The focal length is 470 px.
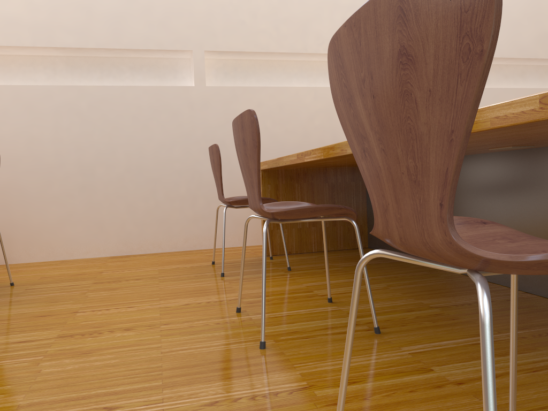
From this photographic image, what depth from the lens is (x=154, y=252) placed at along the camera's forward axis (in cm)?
346

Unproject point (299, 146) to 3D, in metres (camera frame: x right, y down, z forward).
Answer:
(0.20, -0.46, 3.70)

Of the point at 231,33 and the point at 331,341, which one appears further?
the point at 231,33

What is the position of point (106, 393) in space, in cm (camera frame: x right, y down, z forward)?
(-39, 44, 111)

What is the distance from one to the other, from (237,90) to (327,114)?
2.40ft

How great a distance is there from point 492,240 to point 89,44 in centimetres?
325

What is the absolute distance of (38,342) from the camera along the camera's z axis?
1.51 m

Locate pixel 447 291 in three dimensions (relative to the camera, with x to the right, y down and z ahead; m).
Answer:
(0.70, 0.35, 1.93)

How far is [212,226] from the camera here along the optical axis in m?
3.56

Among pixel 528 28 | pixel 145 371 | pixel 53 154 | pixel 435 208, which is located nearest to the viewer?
pixel 435 208

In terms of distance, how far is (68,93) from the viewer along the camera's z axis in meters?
3.28

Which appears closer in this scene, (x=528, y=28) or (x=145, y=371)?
(x=145, y=371)

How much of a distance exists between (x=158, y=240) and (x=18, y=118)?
125 centimetres

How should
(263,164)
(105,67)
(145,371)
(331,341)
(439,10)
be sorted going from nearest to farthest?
(439,10), (145,371), (331,341), (263,164), (105,67)

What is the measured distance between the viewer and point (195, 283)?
90.6 inches

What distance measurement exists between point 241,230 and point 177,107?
1024 millimetres

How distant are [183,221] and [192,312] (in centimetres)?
178

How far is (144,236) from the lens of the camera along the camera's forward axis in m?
3.44

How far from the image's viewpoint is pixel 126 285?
7.67 ft

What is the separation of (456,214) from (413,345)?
110 cm

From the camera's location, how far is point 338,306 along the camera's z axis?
1767 millimetres

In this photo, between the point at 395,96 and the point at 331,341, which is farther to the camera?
the point at 331,341

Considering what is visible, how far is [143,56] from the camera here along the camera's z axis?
3577 mm
